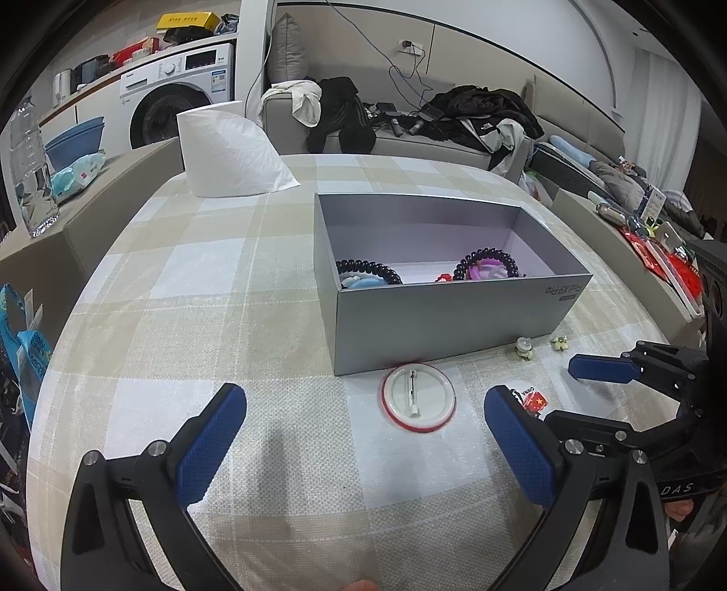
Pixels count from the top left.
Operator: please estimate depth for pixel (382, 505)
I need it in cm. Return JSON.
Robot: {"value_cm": 10.5}
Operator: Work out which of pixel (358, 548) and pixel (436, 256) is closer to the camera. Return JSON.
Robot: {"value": "pixel (358, 548)"}
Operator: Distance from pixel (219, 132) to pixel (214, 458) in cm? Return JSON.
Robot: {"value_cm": 33.7}
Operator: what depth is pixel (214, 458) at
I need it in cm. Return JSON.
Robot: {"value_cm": 7.5}
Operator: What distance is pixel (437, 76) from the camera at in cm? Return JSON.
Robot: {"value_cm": 130.5}
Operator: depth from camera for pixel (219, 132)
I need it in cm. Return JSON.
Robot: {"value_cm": 25.0}
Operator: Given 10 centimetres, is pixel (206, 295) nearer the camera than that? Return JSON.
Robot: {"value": false}
